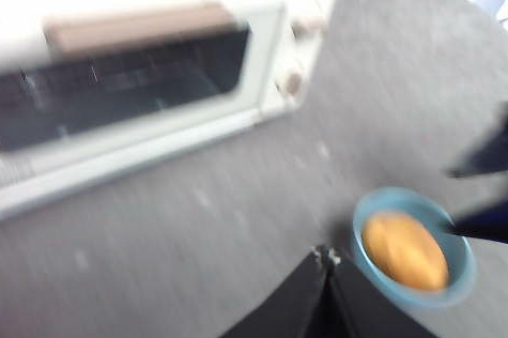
Operator: Compared with the spot now at the image centre, does the blue bowl at pixel (x=384, y=199) slip out of the picture earlier or later when the camera turns left?
Robot: earlier
Operator: Bucketing x into two bins where bin 0 is the left half, which does the part of the blue bowl at pixel (x=384, y=199) fall in, column 0 or column 1?
Robot: column 1
